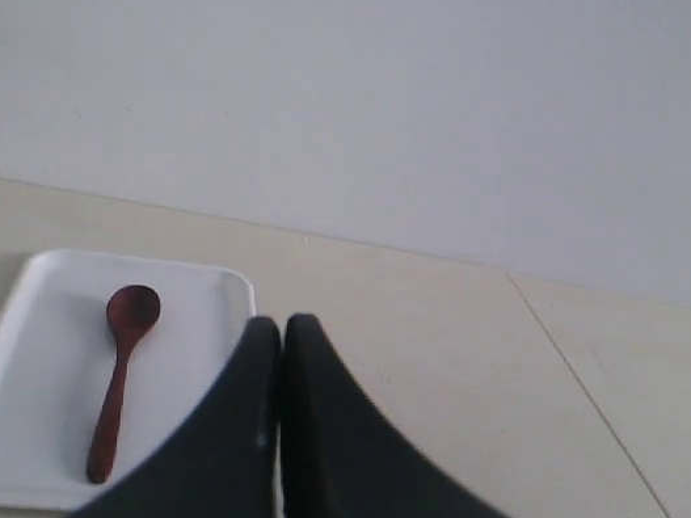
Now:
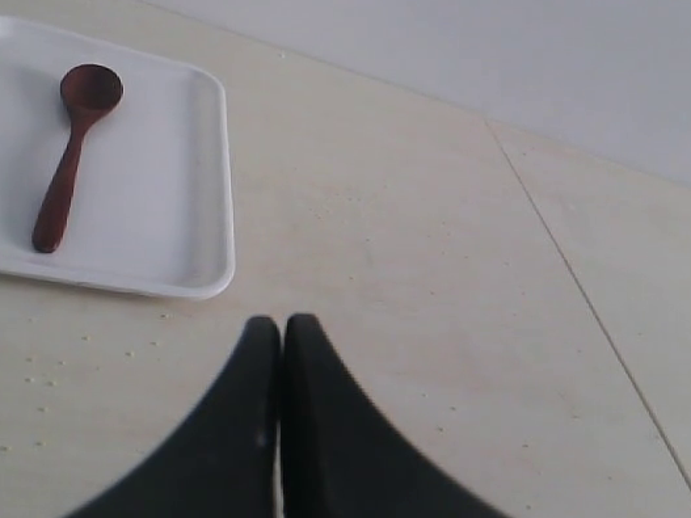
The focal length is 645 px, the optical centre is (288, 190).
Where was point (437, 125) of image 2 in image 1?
[459, 289]
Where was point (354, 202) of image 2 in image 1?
[385, 386]
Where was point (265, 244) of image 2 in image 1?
hidden
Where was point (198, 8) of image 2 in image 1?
[225, 210]
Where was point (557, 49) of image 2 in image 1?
[561, 205]
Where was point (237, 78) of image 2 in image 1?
[265, 271]
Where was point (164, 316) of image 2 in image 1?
out of view
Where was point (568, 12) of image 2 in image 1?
[563, 172]
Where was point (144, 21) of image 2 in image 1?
[178, 229]
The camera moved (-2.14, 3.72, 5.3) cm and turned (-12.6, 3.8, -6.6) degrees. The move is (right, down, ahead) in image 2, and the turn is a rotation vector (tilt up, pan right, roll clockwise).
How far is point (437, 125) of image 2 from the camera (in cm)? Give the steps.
Same point in image 1: (459, 289)
Lens distortion: small
With the camera's turn undone = (459, 289) rotated by (12.6, -3.8, 6.6) degrees = (408, 162)
Disparity in y = 162 - 125 = 37 px
Pixels from centre = 162 - 190 = -28 px
Depth = (focal length * move down - pixels from centre * move ahead) / disparity = (645 * 3.72 - (-28) * 5.3) / 37 = (2399.4 - (-148.4)) / 37 = 2547.8 / 37 = 68.9 cm
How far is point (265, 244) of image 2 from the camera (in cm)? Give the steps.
Same point in image 1: hidden, so can't triangulate
Estimated depth ≈ 43.4 cm
